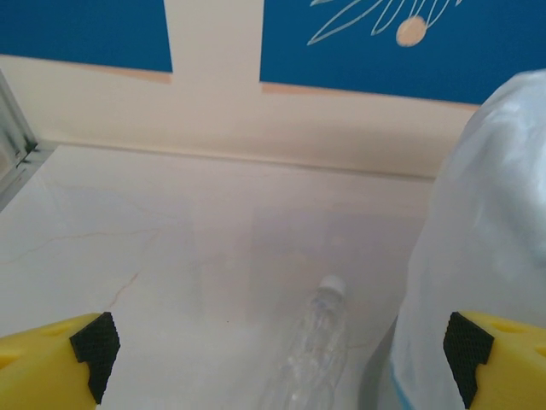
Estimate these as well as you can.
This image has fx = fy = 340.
For a straight-on approach to the bottle at x=304, y=380, what lateral and vertical repositioning does the gripper need first? Use inches. -> 1.1 right; 8.7 down
What is the distance between the camera and the bottle at x=304, y=380? Use inches. Number only. -> 12.7
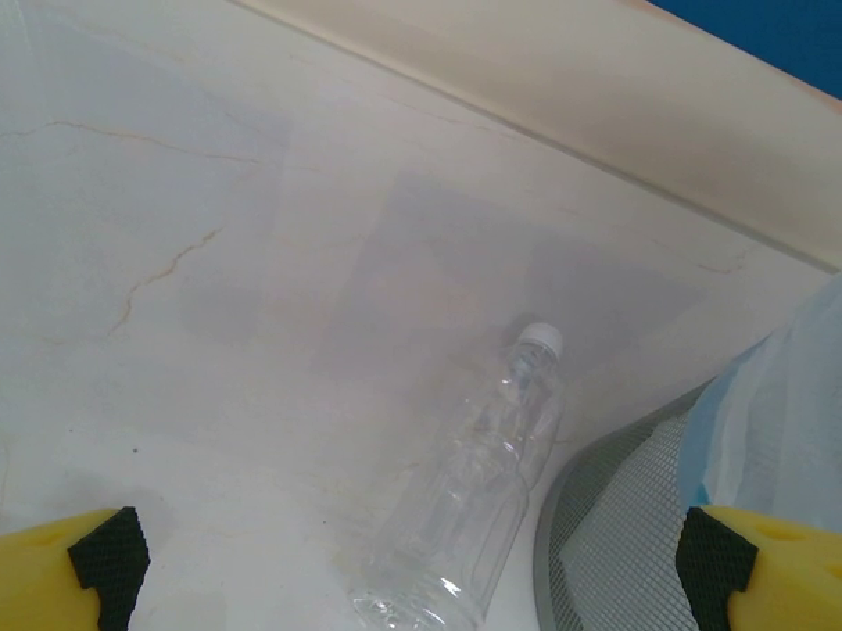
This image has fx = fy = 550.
For a straight-on approach to the bottle at x=430, y=572, what lateral and vertical repositioning does the gripper need first? Use inches. -> 0.6 right; 6.8 down
What is the distance between the camera and the white cap? Use inches. Number only. -> 14.0
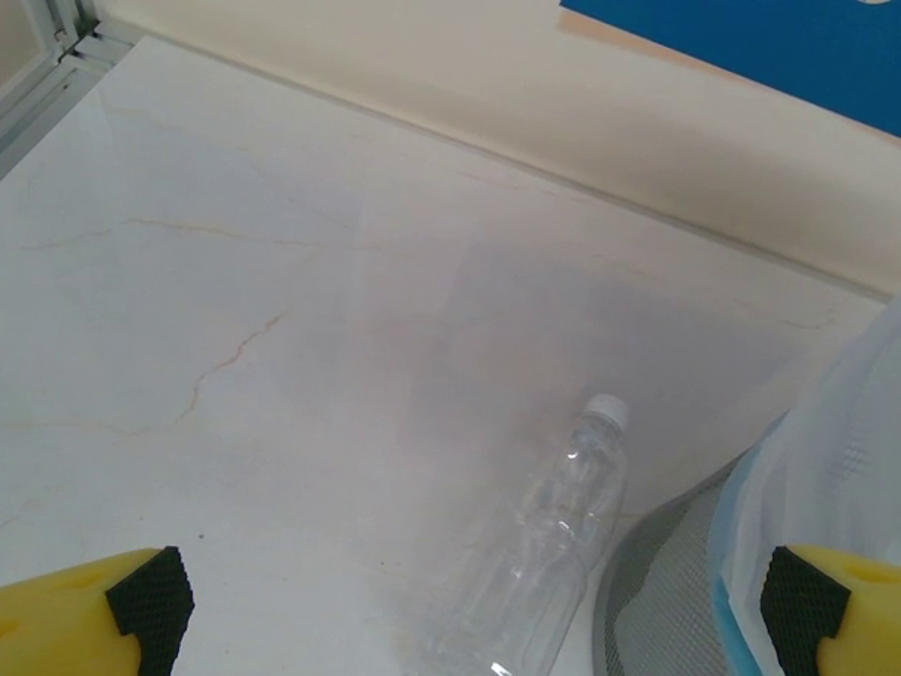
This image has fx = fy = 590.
What is the distance between the camera and the white cap? Use inches. Number only. -> 14.8
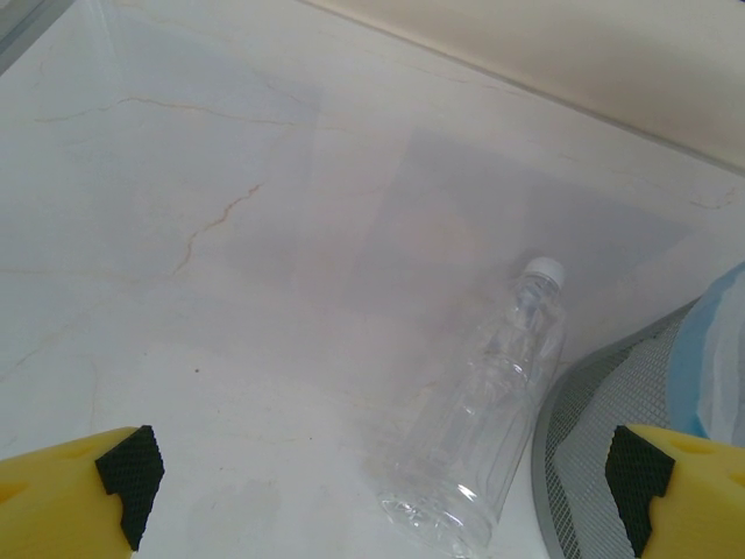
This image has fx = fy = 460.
What is the distance between the camera and the white cap? Use inches. Number only. -> 13.1
